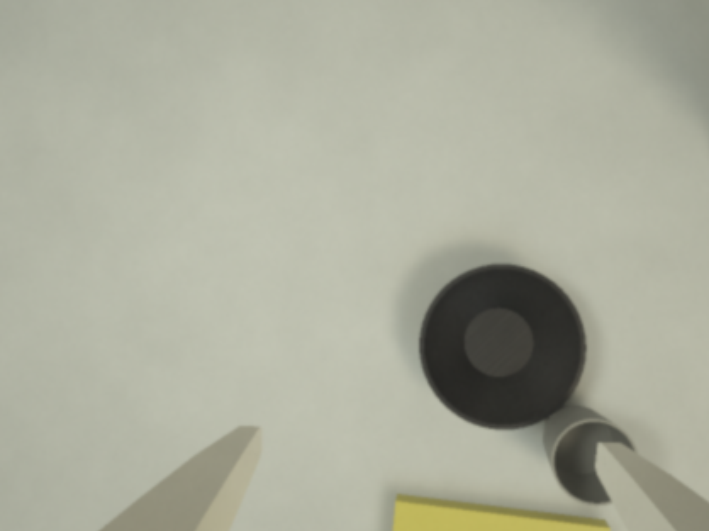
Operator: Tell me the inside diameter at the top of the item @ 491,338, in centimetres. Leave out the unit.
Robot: 10.5
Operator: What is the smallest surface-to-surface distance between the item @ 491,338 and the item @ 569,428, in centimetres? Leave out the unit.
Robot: 0.6
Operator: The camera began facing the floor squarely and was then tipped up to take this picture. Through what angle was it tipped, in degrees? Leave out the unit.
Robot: 10
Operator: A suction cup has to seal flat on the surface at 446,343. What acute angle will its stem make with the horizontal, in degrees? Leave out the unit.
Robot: 48
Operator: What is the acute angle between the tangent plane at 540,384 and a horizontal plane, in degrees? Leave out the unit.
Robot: 42
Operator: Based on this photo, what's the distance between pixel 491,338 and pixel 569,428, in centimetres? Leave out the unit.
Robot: 8.4
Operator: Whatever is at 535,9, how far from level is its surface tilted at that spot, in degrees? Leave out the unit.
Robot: 0
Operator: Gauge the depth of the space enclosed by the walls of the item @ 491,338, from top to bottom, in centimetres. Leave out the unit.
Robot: 2.6
